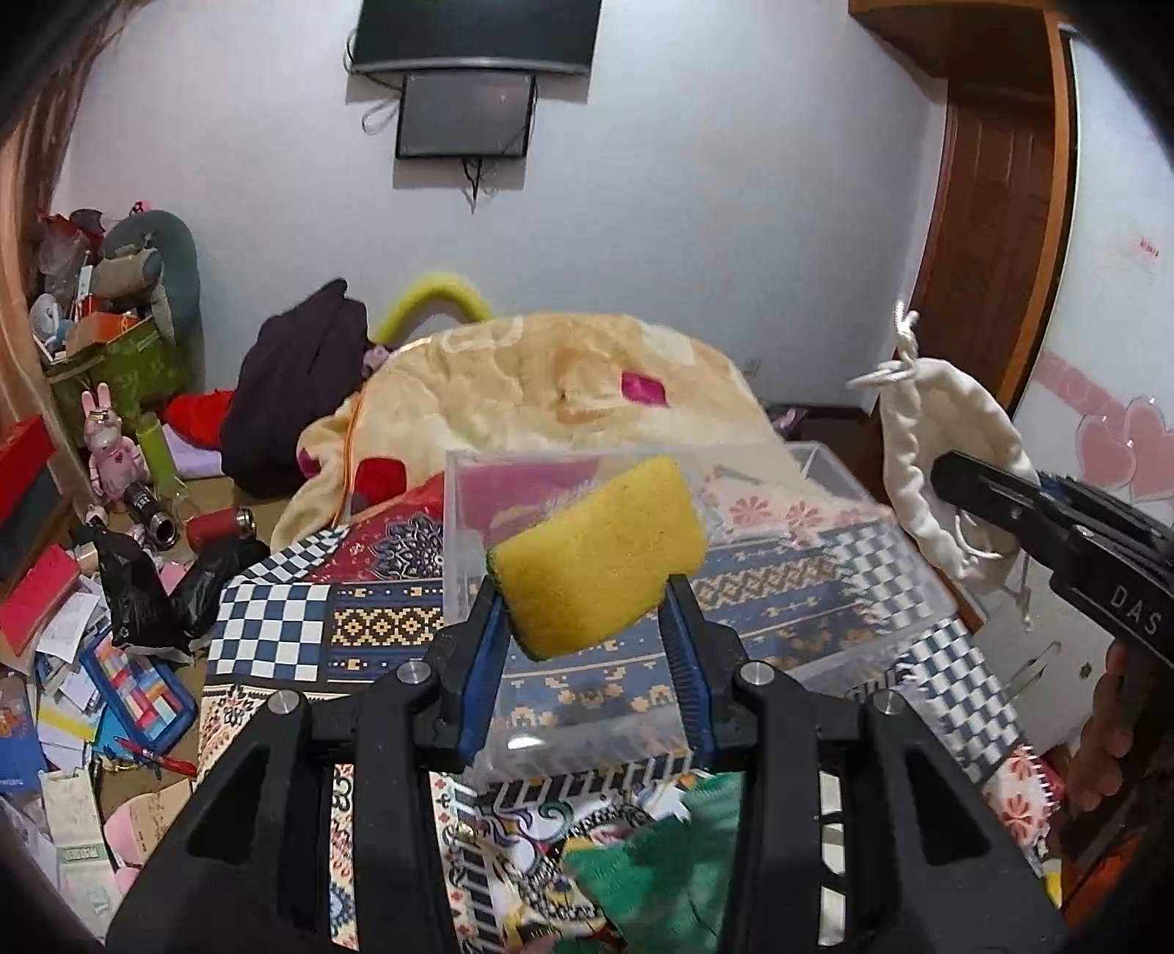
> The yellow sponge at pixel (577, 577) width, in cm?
3
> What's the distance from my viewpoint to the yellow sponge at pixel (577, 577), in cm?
10
